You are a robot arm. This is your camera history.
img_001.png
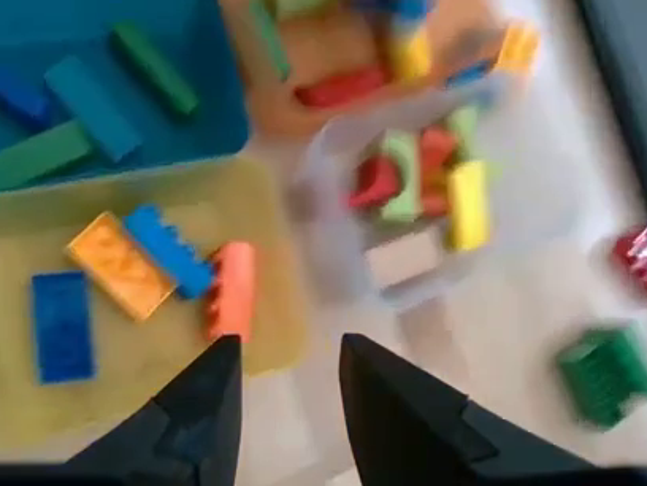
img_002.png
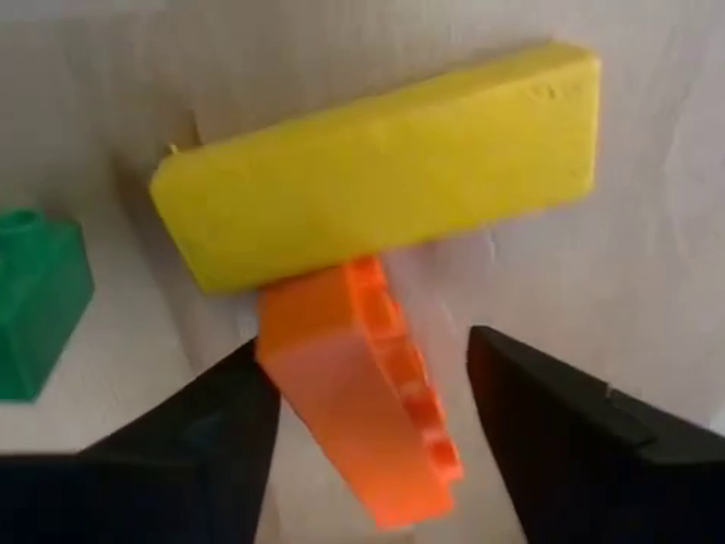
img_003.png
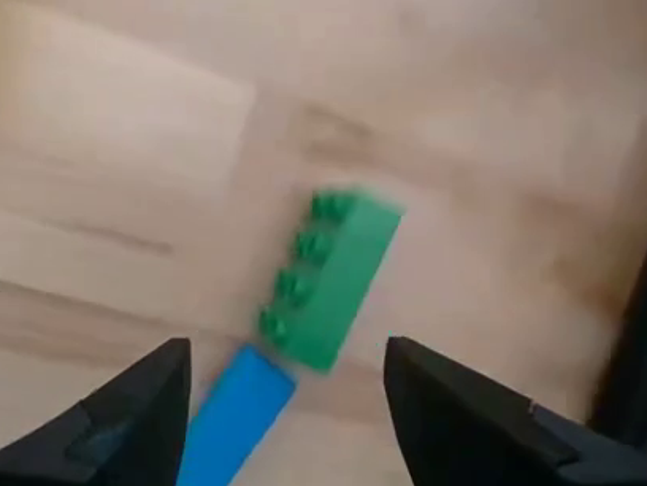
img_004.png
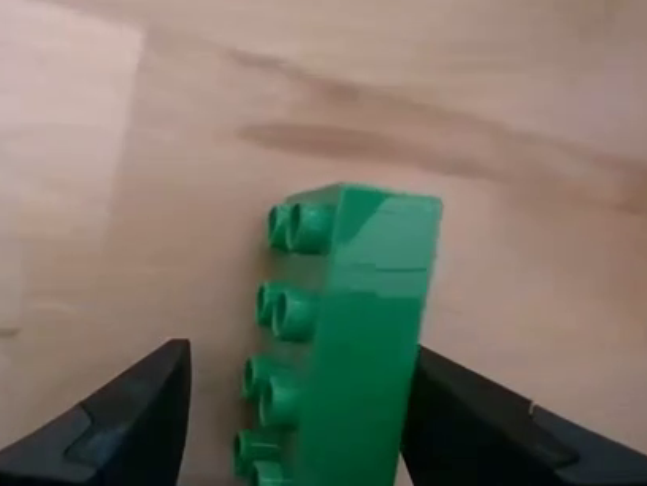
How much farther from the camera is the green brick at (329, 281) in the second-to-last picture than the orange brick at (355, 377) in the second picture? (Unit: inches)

3.6 inches.

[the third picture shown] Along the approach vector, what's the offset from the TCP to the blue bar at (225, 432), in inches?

3.0 inches.

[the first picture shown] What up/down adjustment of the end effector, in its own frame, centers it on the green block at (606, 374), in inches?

6.5 inches down.

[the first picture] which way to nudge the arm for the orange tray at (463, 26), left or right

Right.

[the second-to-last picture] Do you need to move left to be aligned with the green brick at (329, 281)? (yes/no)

No.

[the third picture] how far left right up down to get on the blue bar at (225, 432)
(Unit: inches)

0.8 inches to the left; 3.0 inches down.

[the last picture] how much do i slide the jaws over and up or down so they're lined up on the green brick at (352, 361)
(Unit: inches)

0.3 inches to the right; 0.4 inches up.

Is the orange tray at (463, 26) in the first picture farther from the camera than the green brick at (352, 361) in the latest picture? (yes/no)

Yes.

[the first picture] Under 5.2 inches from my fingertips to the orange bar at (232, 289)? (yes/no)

No.

